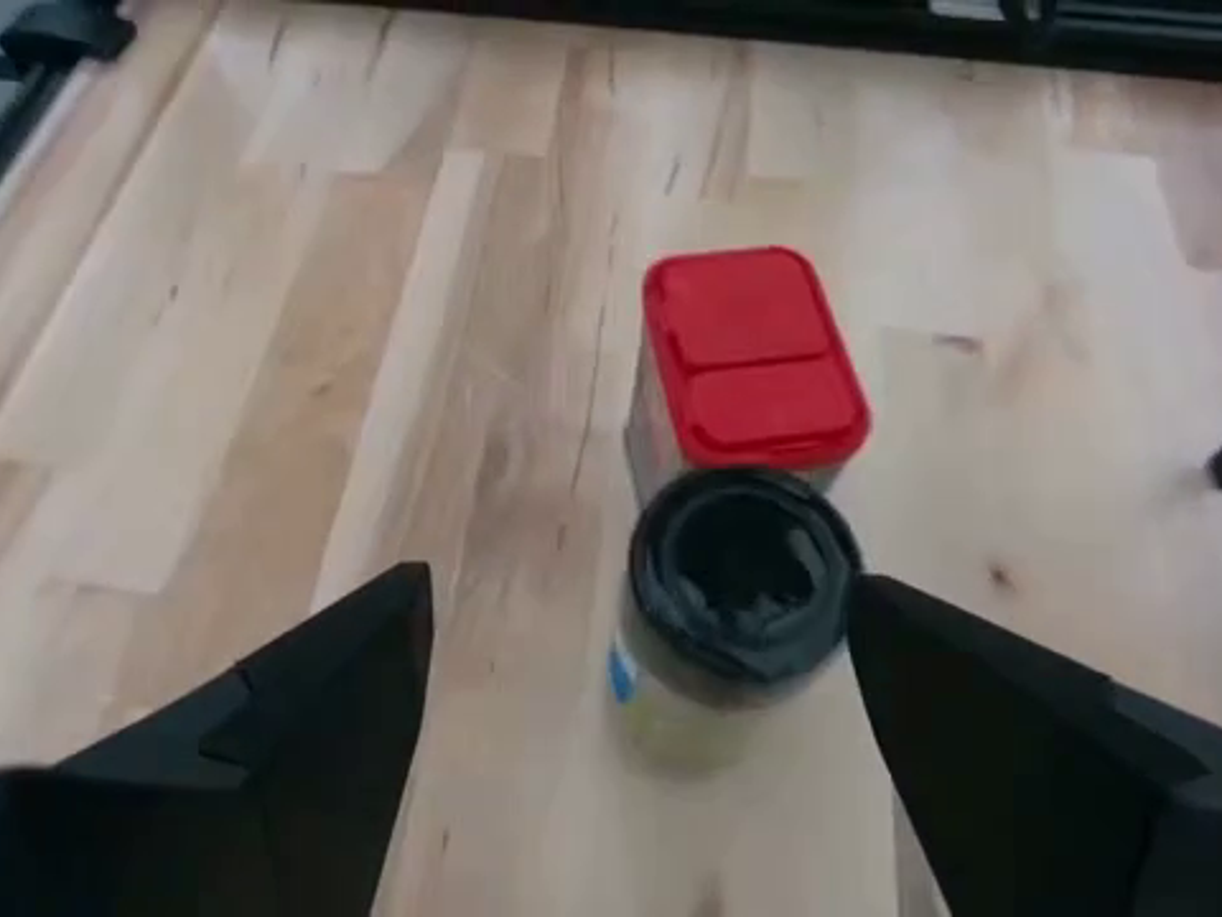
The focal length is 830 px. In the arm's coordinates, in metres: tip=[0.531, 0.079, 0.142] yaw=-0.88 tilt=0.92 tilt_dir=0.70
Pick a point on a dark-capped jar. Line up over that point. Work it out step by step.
Dark-capped jar: pixel (742, 599)
Where the gripper would land: (610, 804)
Offset right in the image ≈ 0.020 m
Offset up in the image ≈ 0.017 m
Image right, in the arm's axes = (cos(yaw), sin(yaw)) = (cos(-0.88), sin(-0.88)) = (0.637, -0.771)
Image up, in the arm's axes = (-sin(yaw), cos(yaw)) = (0.771, 0.637)
Move = offset right × image right + offset up × image up = 0.020 × (0.637, -0.771) + 0.017 × (0.771, 0.637) = (0.026, -0.005) m
Goal = tip + move = (0.531, 0.079) + (0.026, -0.005) = (0.557, 0.074) m
Distance to move = √(0.026² + (-0.005)²) = 0.026 m
Lined up before moving (within 0.02 m)? 0.026 ≥ 0.02, so no
